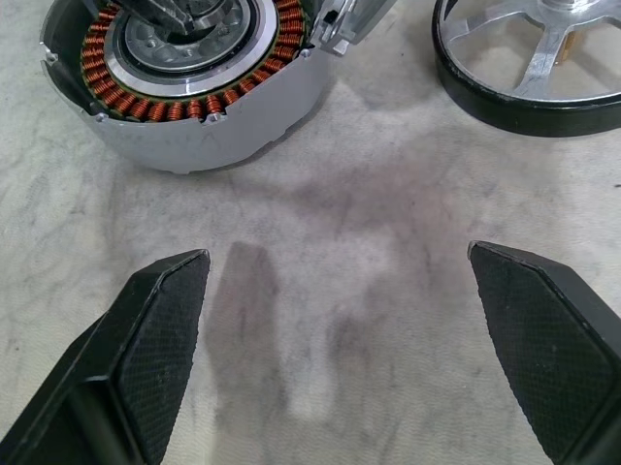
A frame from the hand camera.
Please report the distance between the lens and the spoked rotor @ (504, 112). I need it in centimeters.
13 cm
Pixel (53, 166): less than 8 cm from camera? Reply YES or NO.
NO
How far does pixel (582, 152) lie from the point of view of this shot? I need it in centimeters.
13 cm
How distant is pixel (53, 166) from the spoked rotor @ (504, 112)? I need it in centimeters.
16 cm
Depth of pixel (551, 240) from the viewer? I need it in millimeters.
116 mm
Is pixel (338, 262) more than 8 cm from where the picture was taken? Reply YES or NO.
YES
